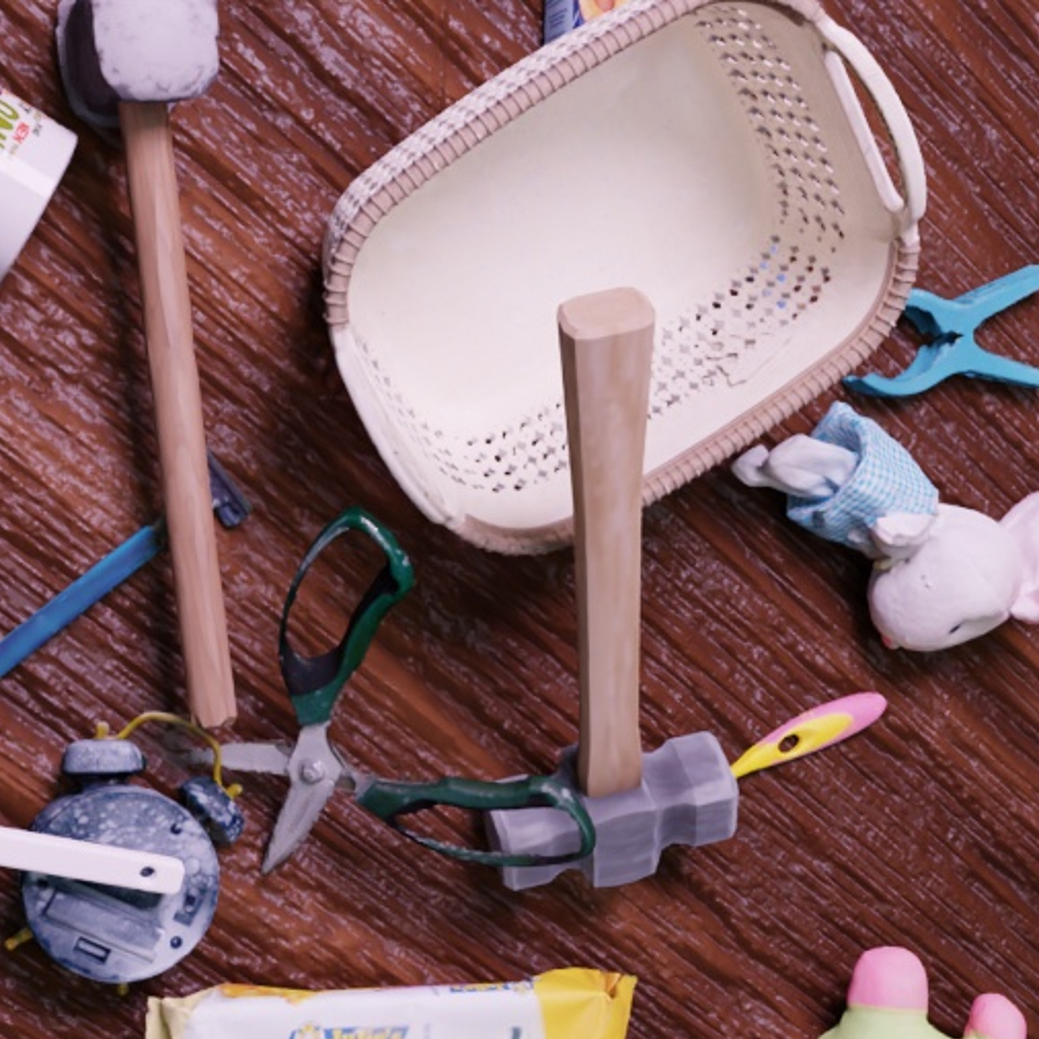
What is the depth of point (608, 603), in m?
0.793
